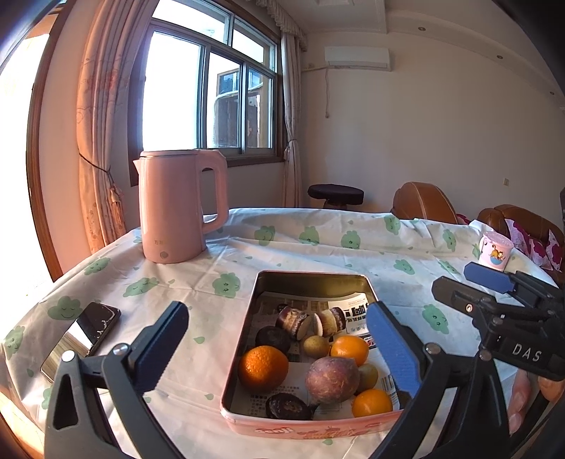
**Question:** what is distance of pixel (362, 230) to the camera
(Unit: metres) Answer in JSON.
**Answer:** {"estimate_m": 0.46}

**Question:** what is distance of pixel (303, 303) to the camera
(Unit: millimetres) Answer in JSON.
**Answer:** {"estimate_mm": 288}

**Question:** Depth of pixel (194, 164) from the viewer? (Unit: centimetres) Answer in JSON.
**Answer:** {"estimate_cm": 36}

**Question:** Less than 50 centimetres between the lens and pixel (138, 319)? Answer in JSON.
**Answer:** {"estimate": true}

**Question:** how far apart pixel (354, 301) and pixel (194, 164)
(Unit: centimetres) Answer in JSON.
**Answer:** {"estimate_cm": 35}

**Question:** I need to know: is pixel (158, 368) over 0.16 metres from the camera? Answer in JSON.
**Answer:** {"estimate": false}

